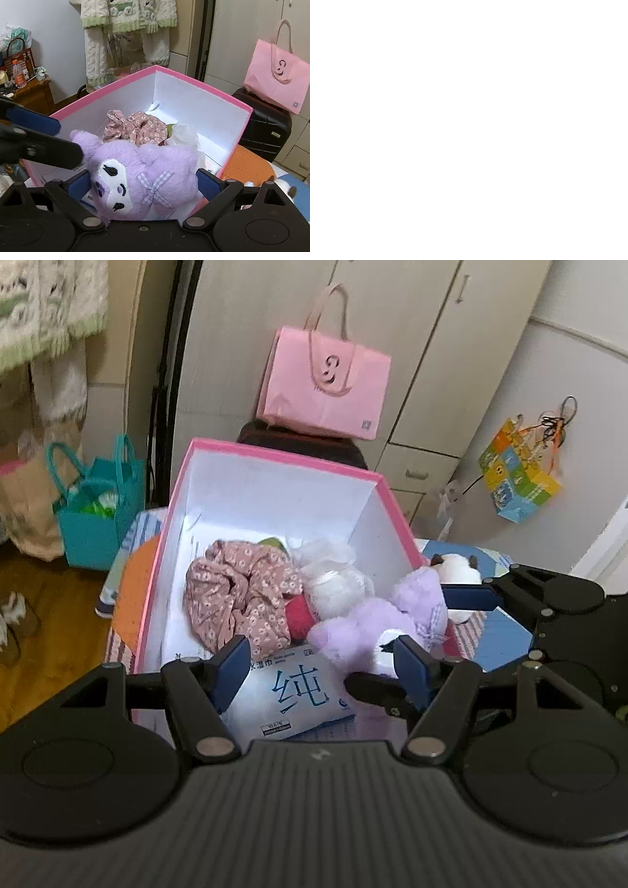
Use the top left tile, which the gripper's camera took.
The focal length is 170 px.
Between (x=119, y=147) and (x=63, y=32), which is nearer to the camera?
(x=119, y=147)

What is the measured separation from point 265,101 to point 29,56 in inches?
55.67

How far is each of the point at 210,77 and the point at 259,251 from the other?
3.449 feet

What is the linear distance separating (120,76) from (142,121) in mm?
815

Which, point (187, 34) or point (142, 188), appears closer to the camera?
point (142, 188)

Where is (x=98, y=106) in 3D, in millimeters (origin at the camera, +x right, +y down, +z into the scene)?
(-89, -32, 268)

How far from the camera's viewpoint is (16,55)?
810 mm

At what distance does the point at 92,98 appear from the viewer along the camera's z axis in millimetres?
250

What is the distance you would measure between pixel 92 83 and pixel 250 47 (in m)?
0.89

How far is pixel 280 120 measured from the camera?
0.67 metres

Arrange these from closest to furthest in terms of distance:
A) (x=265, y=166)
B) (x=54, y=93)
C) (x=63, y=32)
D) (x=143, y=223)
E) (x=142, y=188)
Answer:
(x=143, y=223) < (x=142, y=188) < (x=265, y=166) < (x=63, y=32) < (x=54, y=93)

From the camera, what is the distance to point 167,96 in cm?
36.4

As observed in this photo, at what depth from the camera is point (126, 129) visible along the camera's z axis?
25.6 cm

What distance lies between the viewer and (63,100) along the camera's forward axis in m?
1.40

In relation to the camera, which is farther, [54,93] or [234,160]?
[54,93]

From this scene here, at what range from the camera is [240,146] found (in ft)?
1.13

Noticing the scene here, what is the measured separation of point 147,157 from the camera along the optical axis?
0.12 metres

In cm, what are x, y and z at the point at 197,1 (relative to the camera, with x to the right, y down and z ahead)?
(27.9, -77.9, 87.7)

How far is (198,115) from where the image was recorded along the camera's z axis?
1.104 feet

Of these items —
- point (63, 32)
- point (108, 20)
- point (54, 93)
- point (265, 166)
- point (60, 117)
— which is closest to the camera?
point (60, 117)

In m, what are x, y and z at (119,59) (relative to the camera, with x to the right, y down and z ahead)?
(-0.294, -0.562, 1.387)

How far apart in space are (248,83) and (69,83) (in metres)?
1.36

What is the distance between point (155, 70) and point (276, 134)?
67.9 cm
